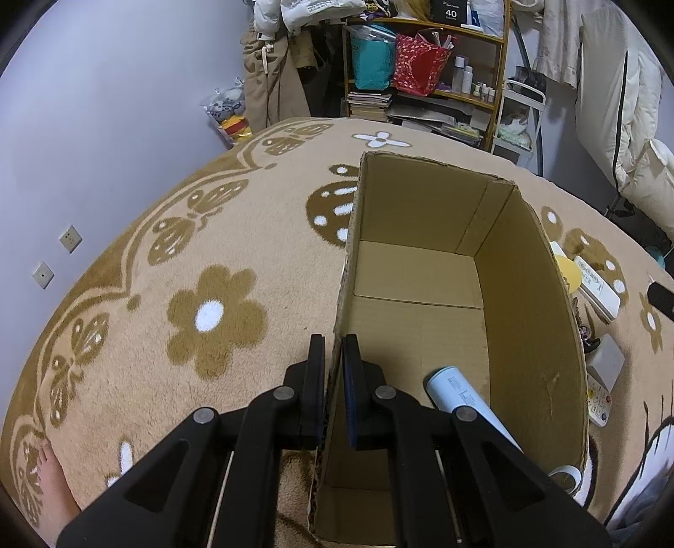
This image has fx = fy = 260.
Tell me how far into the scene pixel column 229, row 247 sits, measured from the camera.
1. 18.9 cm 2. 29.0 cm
2

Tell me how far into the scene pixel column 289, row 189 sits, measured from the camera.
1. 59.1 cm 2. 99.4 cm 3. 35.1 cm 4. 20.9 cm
3

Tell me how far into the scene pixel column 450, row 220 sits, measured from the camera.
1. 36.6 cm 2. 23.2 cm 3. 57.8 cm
2

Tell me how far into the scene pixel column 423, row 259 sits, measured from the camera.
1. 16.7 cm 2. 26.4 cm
2

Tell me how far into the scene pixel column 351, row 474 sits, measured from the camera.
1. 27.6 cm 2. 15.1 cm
2

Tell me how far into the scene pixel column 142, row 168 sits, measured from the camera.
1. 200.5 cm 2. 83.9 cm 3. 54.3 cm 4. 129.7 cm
2

